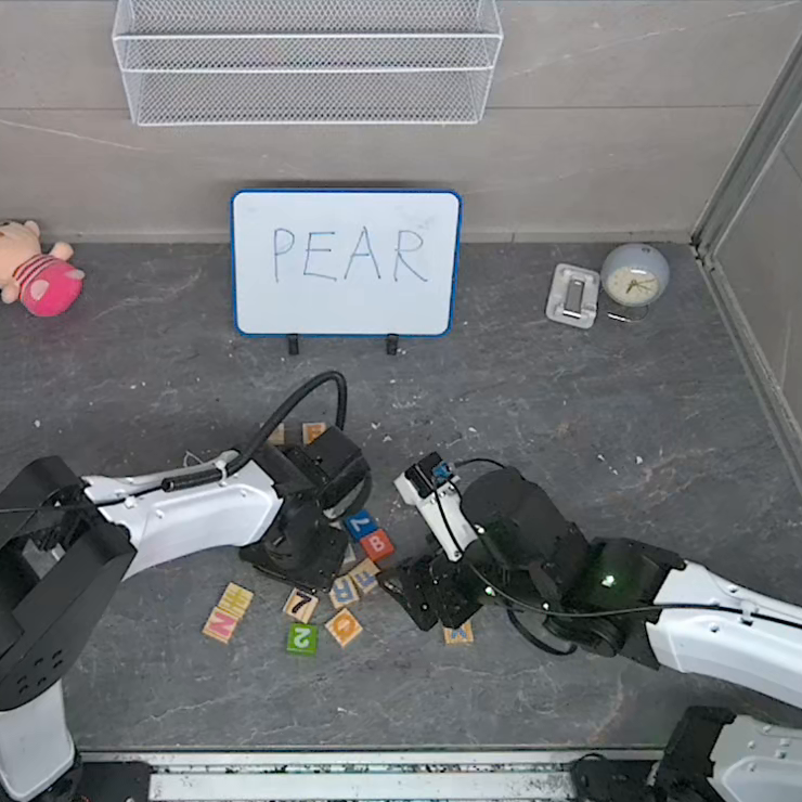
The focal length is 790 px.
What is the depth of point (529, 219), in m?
1.270
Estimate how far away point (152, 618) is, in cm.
86.8
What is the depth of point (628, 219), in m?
1.253
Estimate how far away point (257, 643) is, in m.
0.854
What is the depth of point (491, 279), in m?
1.193
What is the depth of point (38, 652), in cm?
46.4
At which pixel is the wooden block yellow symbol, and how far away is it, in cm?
(234, 598), 86.7 cm
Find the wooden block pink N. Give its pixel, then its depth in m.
(220, 626), 0.855 m
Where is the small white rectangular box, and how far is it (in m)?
(572, 296), 1.144 m
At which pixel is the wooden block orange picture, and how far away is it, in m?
(345, 626), 0.851 m
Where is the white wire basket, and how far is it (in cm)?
(423, 56), 90.4 cm
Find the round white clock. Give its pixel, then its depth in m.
(635, 274), 1.095 m
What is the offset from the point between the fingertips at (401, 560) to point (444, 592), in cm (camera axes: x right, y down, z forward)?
2.5, -0.4, -10.3
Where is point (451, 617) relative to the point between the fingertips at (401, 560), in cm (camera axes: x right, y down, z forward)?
3.1, 1.8, -10.4
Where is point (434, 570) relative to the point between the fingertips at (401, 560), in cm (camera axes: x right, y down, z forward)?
1.5, -2.5, -10.6
